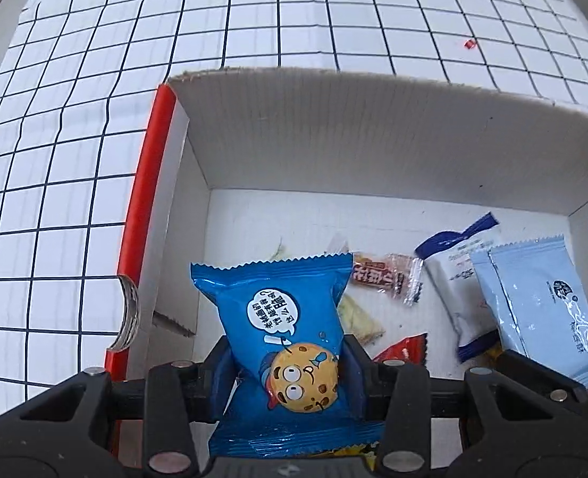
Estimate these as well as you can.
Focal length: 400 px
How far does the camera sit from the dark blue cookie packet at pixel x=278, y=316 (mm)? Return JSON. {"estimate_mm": 139}
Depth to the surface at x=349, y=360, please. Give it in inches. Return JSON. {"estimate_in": 4.8}
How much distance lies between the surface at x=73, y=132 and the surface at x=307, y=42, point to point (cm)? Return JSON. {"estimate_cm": 21.3}
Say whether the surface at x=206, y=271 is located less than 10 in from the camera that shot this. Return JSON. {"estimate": true}
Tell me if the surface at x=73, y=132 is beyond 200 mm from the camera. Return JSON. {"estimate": true}
